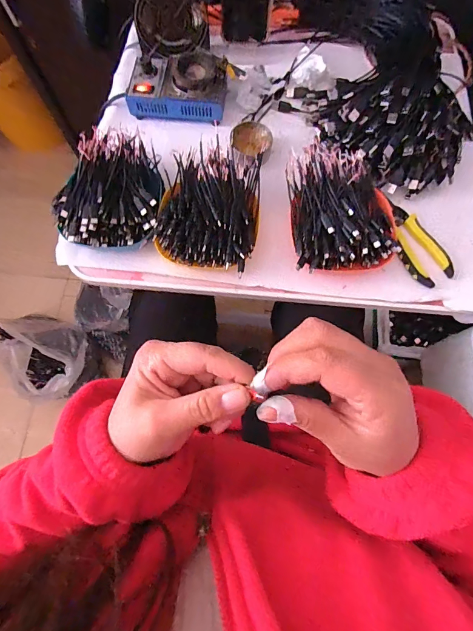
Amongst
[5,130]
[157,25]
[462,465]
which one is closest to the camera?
[462,465]

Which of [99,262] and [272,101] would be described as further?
[272,101]

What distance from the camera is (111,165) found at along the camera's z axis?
479mm

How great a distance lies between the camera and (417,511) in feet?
0.72

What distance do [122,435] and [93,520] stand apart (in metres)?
0.06

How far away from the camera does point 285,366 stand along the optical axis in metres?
0.20

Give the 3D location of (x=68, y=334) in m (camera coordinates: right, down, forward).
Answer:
(-0.399, 0.044, 0.829)

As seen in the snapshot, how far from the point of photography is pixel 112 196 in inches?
17.94

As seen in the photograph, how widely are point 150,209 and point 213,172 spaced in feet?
0.33

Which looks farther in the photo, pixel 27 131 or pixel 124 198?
pixel 27 131

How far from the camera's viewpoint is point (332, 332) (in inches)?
8.26

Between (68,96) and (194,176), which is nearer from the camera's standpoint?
(194,176)

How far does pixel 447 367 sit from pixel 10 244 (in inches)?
53.64

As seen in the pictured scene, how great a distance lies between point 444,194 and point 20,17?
3.013 ft

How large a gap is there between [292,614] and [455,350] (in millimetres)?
499

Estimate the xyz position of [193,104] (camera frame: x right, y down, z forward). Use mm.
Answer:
(-66, -326, 542)

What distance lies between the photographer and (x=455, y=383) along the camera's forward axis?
55.0cm

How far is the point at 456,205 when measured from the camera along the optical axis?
19.72 inches

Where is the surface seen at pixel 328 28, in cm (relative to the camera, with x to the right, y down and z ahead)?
(16.4, -50.9, 62.1)

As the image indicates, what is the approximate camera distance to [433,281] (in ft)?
1.53

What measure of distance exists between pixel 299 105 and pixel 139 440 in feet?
1.89

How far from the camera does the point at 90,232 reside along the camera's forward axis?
17.61 inches

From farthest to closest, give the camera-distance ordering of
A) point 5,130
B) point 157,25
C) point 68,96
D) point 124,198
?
1. point 5,130
2. point 68,96
3. point 157,25
4. point 124,198
